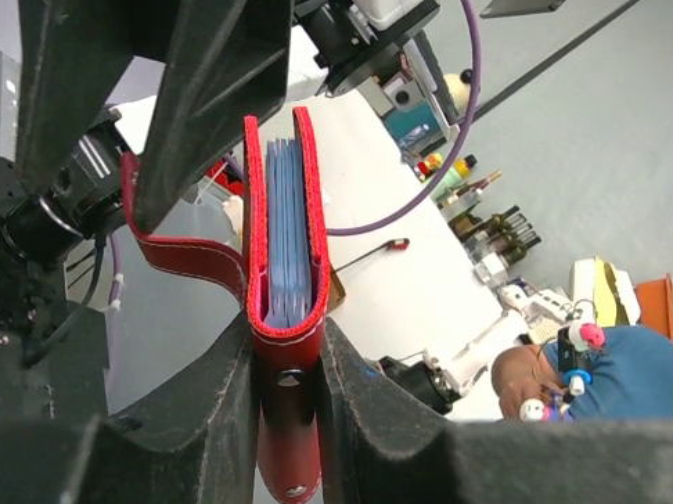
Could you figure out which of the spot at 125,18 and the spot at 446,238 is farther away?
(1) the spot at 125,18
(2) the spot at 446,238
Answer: 2
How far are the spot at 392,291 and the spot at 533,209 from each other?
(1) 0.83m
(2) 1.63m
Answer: 1
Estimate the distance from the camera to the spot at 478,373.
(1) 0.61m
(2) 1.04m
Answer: 2
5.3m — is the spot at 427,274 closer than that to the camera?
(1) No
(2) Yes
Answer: 2
